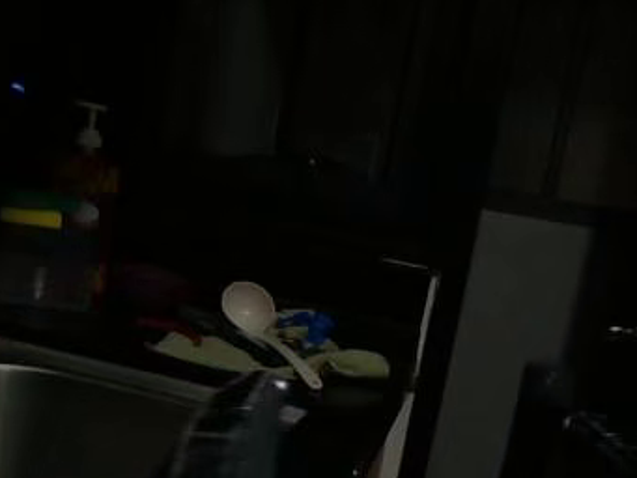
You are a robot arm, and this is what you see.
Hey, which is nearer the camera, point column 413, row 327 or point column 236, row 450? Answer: Point column 236, row 450
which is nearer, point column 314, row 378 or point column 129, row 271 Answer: Point column 314, row 378
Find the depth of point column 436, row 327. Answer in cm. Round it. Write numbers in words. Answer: One hundred three centimetres
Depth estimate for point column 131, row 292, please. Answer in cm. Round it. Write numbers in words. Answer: Ninety-nine centimetres
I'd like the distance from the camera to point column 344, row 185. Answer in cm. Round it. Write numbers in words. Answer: One hundred five centimetres
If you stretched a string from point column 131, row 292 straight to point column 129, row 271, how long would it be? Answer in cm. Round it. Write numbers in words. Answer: Three centimetres
